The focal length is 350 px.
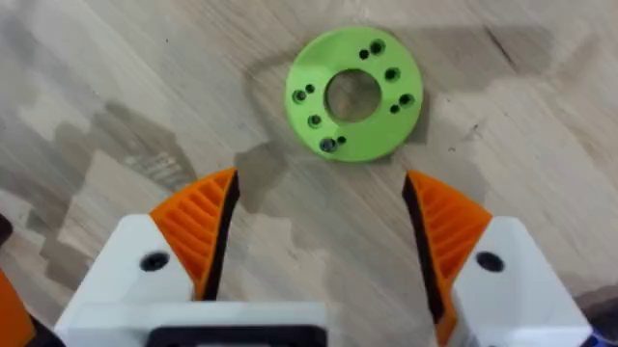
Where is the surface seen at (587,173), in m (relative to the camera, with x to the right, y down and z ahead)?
(0.194, 0.003, 0.249)

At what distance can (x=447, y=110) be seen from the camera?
0.25 metres

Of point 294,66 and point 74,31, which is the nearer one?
point 294,66

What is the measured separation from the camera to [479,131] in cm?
24.8

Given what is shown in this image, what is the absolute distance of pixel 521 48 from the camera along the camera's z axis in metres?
0.23

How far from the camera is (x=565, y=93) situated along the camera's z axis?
235 millimetres

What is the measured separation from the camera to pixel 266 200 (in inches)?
10.93

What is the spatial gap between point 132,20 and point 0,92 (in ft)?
0.41

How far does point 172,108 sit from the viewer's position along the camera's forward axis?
264 millimetres

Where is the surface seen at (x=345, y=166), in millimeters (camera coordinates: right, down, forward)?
(24, -2, 263)

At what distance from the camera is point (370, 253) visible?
28.1cm

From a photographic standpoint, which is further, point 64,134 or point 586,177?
point 64,134

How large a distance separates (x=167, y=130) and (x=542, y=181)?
0.914 feet

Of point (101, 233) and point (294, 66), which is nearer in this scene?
point (294, 66)

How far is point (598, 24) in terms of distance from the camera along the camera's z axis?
0.730 ft

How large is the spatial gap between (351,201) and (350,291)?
0.262 feet

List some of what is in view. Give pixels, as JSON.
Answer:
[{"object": "lime-green ring-shaped disc", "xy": [354, 93]}]

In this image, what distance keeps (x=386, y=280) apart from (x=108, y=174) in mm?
241
